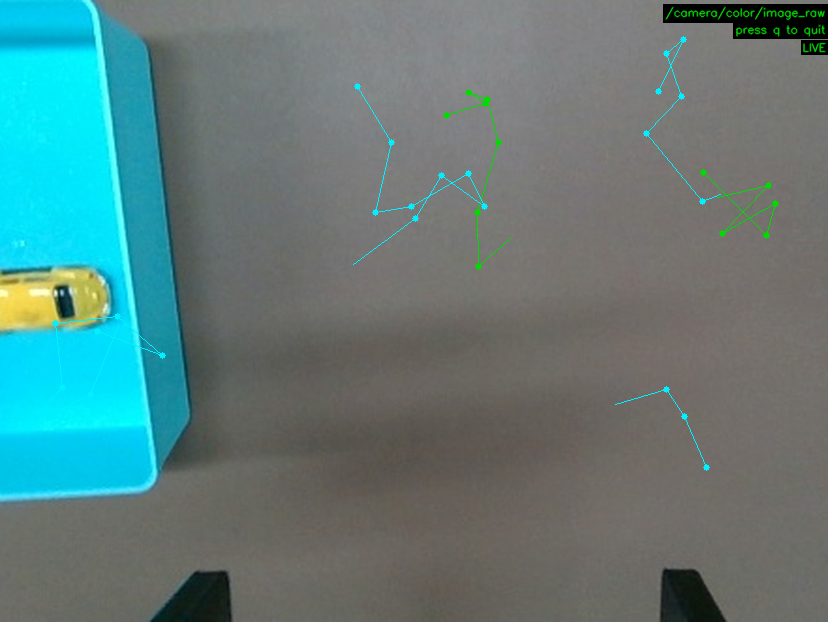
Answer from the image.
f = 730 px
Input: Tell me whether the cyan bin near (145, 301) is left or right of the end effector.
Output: My answer: left.
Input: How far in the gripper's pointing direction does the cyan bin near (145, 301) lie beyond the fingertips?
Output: Approx. 317mm.
